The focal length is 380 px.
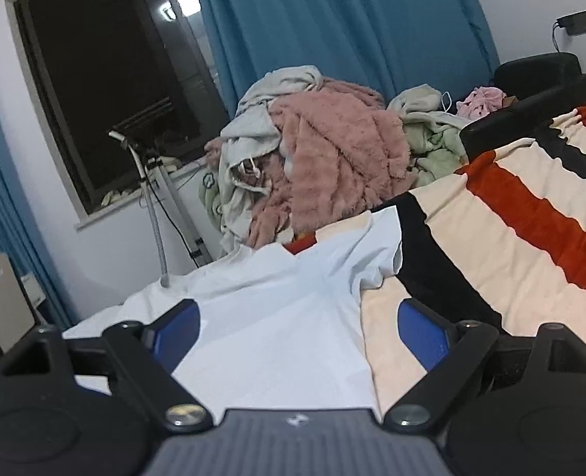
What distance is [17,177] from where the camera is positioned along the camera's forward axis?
1.730 meters

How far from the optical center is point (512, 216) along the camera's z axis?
541 millimetres

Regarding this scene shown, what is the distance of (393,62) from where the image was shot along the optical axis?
67.85 inches

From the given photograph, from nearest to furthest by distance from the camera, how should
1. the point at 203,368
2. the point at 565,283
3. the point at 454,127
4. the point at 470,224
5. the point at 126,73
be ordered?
1. the point at 565,283
2. the point at 203,368
3. the point at 470,224
4. the point at 454,127
5. the point at 126,73

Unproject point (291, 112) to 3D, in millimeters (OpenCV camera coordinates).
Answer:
(-5, -435, 1272)

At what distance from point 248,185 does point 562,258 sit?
1112 mm

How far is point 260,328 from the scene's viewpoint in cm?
54.2

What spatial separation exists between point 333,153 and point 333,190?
5.32 inches

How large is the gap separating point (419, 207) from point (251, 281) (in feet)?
1.116

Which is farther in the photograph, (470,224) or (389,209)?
(389,209)

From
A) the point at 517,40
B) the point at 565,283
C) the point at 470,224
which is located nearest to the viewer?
the point at 565,283

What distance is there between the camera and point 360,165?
49.74 inches

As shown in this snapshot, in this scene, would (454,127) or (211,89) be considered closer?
(454,127)

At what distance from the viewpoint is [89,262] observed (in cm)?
191.3

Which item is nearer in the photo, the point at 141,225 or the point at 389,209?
the point at 389,209

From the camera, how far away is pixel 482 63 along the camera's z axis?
5.785 feet

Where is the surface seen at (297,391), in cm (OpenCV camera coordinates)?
(0.4, 17.2, 40.4)

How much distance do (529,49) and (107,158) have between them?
230.4 cm

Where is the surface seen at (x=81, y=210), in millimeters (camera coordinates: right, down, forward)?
(-1165, -133, 1868)

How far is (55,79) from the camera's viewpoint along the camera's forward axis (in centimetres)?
171.0

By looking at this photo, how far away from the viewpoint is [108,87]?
179.0 cm

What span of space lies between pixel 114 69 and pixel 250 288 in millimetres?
1738

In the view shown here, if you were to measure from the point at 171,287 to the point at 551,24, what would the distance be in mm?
1813
